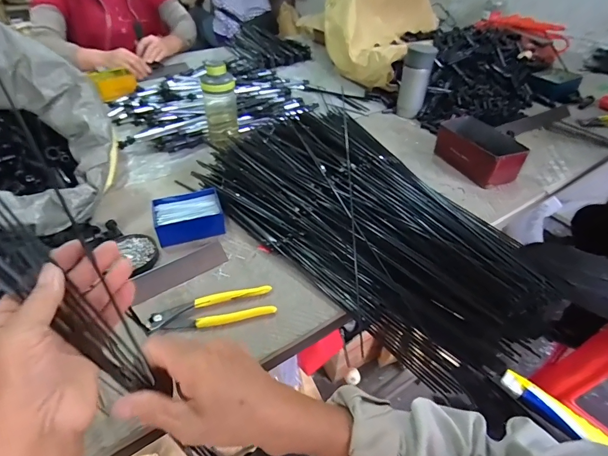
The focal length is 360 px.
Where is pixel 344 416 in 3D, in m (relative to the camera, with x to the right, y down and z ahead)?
(0.032, 0.151, 0.285)

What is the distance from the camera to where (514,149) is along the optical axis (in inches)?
29.87

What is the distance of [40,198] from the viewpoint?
21.40 inches

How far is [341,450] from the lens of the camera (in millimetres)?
265

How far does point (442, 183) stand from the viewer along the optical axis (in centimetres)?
76.8

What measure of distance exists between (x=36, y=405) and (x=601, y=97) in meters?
1.546

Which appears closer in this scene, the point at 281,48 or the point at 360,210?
the point at 360,210

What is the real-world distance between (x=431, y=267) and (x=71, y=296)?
0.402 meters

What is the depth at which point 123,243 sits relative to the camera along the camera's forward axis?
0.584 meters

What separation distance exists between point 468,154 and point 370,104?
0.447 m

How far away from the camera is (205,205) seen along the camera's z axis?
62.0cm

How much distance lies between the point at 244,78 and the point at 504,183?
72.8 cm

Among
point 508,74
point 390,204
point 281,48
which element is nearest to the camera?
point 390,204

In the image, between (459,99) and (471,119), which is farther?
(459,99)

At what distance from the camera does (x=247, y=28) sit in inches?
58.70

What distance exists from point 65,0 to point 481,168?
4.964ft

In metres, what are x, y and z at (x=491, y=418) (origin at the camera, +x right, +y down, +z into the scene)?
(0.584, 0.593, 1.108)

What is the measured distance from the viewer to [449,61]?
1151mm

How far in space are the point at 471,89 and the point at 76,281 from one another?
1123 mm

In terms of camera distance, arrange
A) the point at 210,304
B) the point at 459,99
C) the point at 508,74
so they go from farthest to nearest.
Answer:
the point at 508,74 → the point at 459,99 → the point at 210,304

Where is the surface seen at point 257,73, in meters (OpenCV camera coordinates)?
(-0.137, -0.457, 1.053)

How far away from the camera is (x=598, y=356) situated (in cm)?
93.9

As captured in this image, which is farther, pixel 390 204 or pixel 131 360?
pixel 390 204
